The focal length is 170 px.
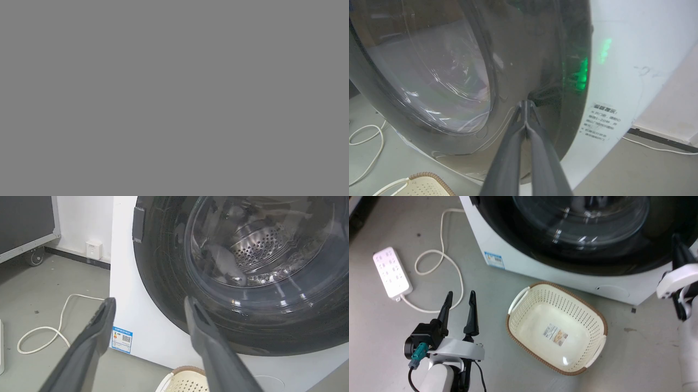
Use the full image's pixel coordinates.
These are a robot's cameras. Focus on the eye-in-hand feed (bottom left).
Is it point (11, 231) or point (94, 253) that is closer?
point (11, 231)

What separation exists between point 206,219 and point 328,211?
0.201 meters

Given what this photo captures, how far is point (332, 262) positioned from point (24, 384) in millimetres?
806

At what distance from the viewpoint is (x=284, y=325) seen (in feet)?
1.237

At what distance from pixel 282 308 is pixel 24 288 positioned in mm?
1047

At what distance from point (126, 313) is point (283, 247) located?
0.397 meters

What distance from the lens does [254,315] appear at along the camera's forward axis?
1.276 feet

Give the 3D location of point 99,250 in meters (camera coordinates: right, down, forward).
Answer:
(-0.455, -0.261, 0.997)

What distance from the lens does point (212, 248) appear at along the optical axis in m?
0.385

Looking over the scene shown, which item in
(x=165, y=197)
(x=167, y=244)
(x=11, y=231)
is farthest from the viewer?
(x=11, y=231)

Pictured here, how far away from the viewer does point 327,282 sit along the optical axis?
0.349 metres

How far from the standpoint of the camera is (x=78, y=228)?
95.8cm

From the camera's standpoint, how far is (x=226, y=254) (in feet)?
1.277

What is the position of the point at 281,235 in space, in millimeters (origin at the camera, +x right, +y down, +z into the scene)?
(203, -114, 352)

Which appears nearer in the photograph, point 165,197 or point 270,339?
point 165,197

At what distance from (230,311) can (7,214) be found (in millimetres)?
940

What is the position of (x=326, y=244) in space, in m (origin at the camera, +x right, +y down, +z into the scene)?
(0.275, -0.090, 0.336)

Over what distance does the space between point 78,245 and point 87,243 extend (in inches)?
3.35

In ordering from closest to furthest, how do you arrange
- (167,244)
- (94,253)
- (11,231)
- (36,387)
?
(167,244) → (36,387) → (11,231) → (94,253)

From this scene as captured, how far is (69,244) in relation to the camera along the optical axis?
103.0 centimetres

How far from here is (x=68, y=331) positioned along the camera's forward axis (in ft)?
2.062

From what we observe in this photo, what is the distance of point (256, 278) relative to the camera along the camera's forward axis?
40.2 cm

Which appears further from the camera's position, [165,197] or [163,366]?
[163,366]
